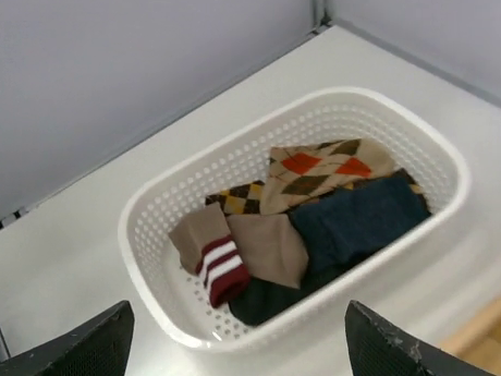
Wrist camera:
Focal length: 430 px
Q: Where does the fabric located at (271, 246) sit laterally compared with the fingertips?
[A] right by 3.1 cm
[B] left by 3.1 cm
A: [A] right by 3.1 cm
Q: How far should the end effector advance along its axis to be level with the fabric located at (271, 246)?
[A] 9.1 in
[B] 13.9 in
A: [A] 9.1 in
